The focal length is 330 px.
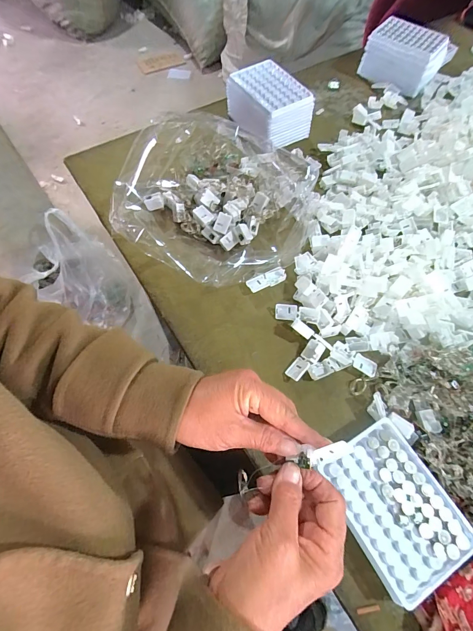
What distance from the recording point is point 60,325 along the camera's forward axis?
0.284m

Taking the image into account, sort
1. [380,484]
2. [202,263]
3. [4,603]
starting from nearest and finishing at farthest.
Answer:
[4,603]
[380,484]
[202,263]

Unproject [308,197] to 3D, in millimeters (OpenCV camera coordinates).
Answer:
(107, -174, 479)

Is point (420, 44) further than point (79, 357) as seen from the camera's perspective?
Yes

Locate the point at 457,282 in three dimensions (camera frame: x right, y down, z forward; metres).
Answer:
(0.296, -0.044, 0.435)

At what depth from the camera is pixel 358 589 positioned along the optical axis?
0.297 metres

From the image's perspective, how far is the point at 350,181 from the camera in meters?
0.502

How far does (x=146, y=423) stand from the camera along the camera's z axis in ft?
0.855

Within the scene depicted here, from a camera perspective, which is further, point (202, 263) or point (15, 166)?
point (15, 166)

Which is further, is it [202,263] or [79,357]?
[202,263]

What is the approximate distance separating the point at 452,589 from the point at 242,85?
0.675m

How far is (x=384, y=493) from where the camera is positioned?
0.309m

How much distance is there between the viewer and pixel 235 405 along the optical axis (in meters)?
0.264

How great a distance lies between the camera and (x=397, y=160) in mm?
513

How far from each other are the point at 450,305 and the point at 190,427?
33.8 centimetres

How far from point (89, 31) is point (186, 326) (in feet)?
6.511

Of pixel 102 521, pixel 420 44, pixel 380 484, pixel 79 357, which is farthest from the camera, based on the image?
pixel 420 44

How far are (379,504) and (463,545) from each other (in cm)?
7.4

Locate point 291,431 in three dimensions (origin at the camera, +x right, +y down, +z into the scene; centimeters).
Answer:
(4.4, 9.4, 26.3)

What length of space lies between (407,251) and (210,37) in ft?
5.814

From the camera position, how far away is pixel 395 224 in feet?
1.522

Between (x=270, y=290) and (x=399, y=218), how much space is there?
21.7 cm

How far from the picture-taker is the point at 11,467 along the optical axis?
184 millimetres
